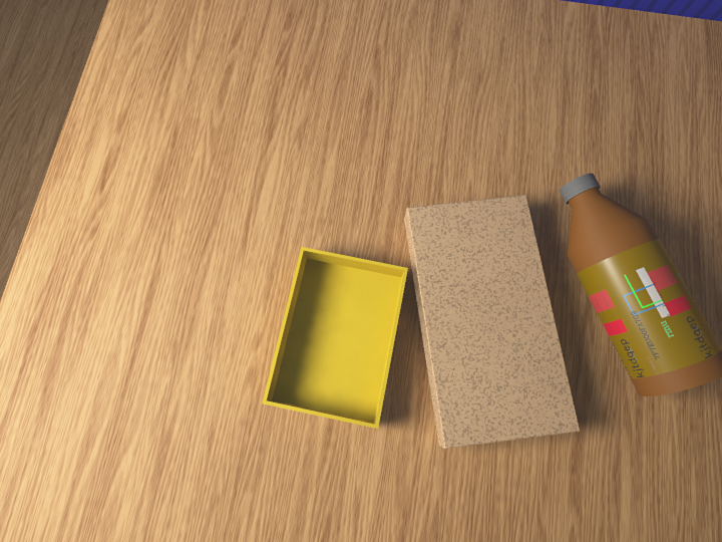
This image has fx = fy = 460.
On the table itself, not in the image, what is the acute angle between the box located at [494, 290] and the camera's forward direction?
8°.

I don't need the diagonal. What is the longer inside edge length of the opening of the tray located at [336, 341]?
12.6 cm.

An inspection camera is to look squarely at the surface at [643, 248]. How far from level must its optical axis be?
88°.

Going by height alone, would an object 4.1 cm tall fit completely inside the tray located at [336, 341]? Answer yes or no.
No.

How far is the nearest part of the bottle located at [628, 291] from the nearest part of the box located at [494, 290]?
2.5 cm.

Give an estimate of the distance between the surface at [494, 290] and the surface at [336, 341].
14.1 cm.

